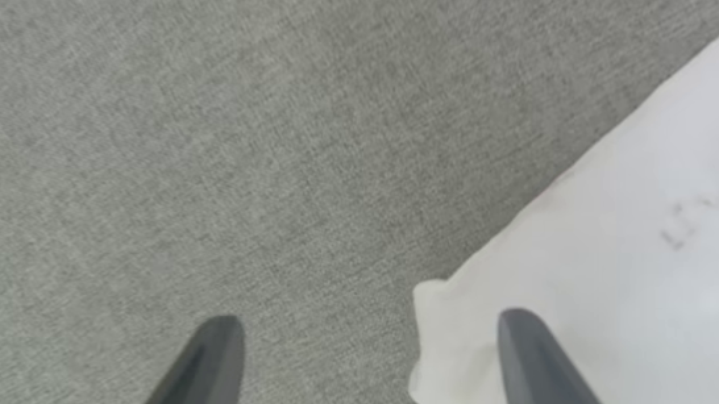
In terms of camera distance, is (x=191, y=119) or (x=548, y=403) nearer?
(x=548, y=403)

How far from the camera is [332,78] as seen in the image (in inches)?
6.64

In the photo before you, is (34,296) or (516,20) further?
(34,296)

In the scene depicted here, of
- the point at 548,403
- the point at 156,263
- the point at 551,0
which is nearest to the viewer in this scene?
the point at 548,403

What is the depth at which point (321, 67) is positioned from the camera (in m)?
0.169

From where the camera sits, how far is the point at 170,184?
0.179 metres

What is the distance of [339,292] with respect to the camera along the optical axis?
0.557ft

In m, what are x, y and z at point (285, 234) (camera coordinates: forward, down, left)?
(0.172, 0.009, 0.020)

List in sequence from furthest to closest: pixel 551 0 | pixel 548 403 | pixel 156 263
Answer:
pixel 156 263
pixel 551 0
pixel 548 403

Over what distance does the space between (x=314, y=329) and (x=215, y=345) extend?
0.076 metres

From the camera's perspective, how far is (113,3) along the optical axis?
0.597 ft

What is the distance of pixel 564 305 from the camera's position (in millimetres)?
150

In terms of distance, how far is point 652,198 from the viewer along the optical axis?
148mm

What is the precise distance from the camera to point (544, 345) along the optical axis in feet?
0.289

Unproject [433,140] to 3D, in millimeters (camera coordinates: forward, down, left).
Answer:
(163, -15, -19)

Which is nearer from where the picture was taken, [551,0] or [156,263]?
[551,0]

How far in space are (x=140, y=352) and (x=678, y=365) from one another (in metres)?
0.143

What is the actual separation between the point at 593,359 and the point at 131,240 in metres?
0.127

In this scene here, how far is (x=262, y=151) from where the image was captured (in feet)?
0.568

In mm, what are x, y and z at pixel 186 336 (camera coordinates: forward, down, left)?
(180, 37, 48)

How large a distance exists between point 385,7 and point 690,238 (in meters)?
0.092

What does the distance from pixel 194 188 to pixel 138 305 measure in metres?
0.037

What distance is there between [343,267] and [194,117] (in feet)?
0.183
